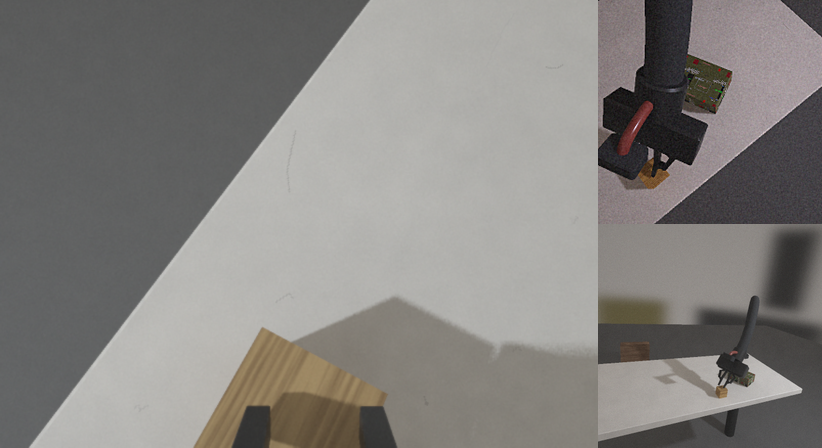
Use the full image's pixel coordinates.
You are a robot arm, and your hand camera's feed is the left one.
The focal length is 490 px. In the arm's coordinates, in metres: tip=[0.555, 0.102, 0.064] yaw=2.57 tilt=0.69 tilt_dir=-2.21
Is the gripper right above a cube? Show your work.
Cube: pixel (294, 397)
Spot straight below the gripper: (313, 423)
Gap right in the image ~ -0.005 m
Gap up in the image ~ 0.006 m
Image right, in the arm's axes = (cos(yaw), sin(yaw)) = (cos(2.57), sin(2.57)) = (-0.841, 0.541)
Image up, in the arm's axes = (-sin(yaw), cos(yaw)) = (-0.541, -0.841)
Move = gap right * image right + gap up * image up = -0.005 * (-0.841, 0.541) + 0.006 * (-0.541, -0.841) = (0.001, -0.008) m
New position = tip + move = (0.555, 0.102) + (0.001, -0.008) = (0.556, 0.094) m
Length of the move = sqrt(0.001**2 + (-0.008)**2) = 0.008 m
Lined up (within 0.02 m)? 0.008 < 0.02, so yes
